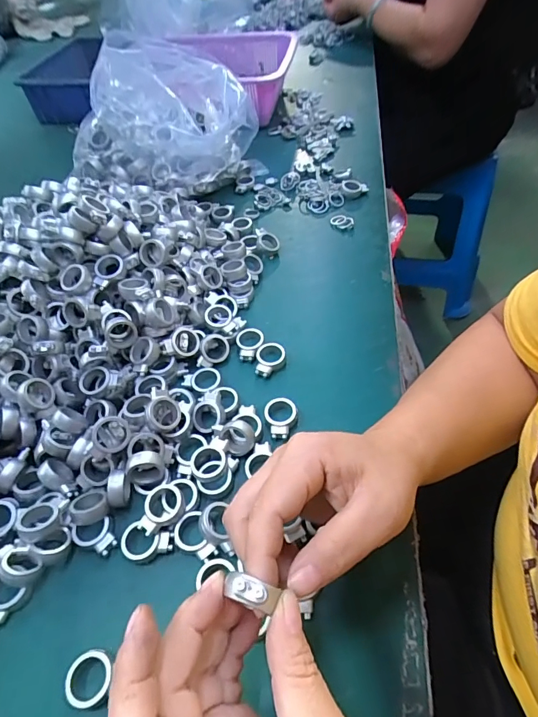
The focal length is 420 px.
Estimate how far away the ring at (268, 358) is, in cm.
36.8
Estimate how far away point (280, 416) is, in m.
0.326
